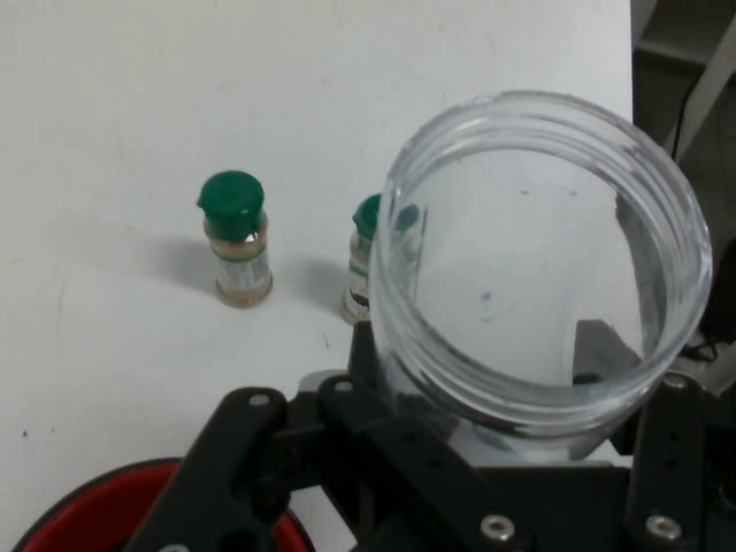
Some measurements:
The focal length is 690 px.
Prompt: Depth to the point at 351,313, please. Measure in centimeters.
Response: 46.4 centimeters.

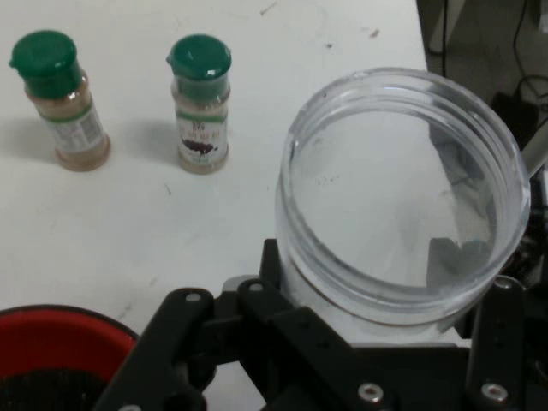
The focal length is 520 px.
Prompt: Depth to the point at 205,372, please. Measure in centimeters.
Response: 13.8 centimeters.

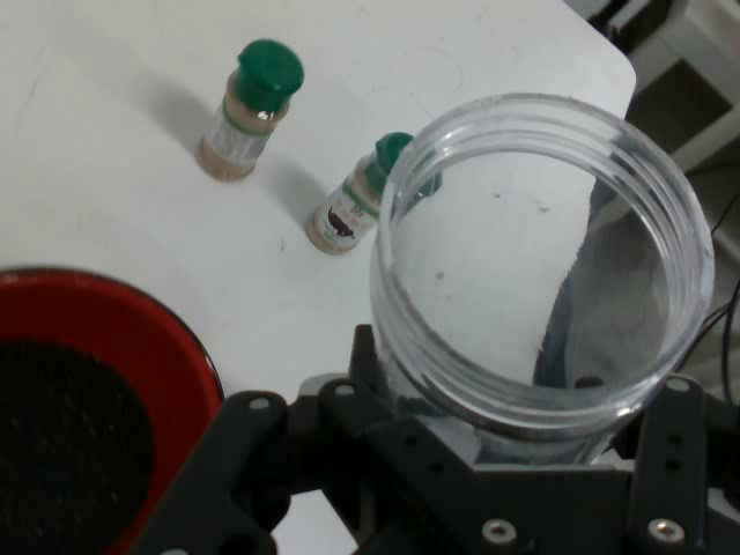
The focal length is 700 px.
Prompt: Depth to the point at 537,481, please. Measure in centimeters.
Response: 11.5 centimeters.

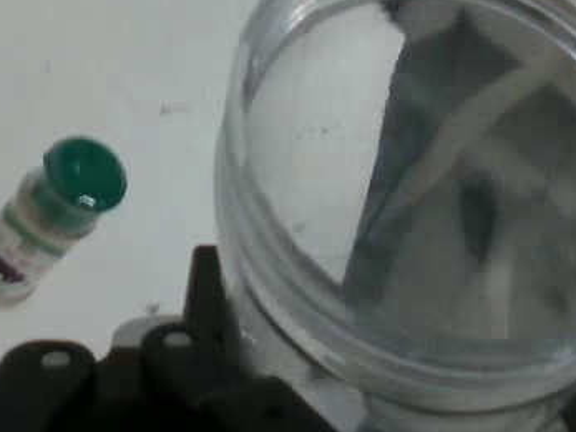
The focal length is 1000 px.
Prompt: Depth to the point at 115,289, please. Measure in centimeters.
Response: 51.7 centimeters.

